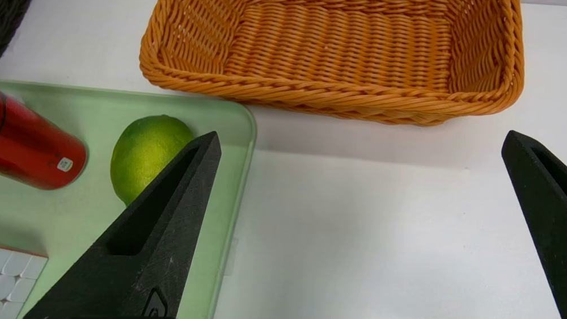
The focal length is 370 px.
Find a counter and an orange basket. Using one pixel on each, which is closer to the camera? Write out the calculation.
Counter: at (393, 269), depth ≈ 29.8 cm
Orange basket: at (337, 89), depth ≈ 26.8 cm
Compare the depths: 26.8 < 29.8
Answer: orange basket
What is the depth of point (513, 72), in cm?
26.2
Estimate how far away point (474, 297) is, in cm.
28.6
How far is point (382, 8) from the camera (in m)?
0.39
